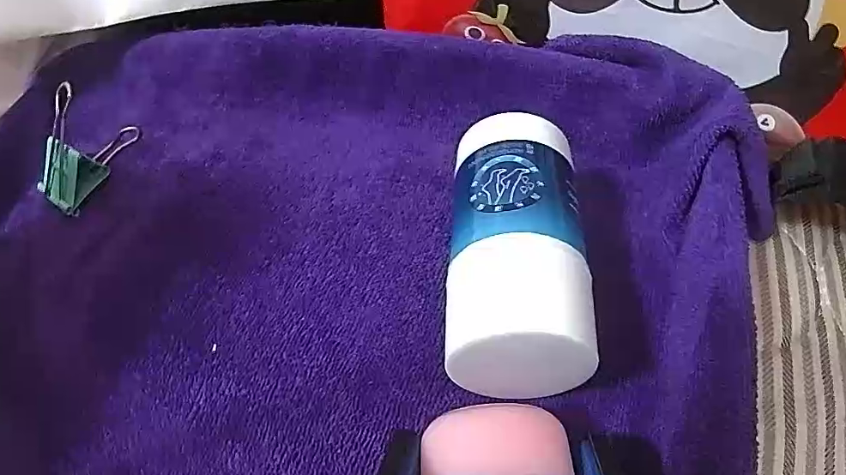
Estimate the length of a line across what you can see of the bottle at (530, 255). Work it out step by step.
True size ≈ 3.2 cm
Edges: (450, 255), (584, 255)
Size in the image = 584 - 450 = 134 px
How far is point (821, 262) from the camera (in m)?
0.176
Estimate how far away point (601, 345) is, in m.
0.146
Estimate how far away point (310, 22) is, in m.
0.194
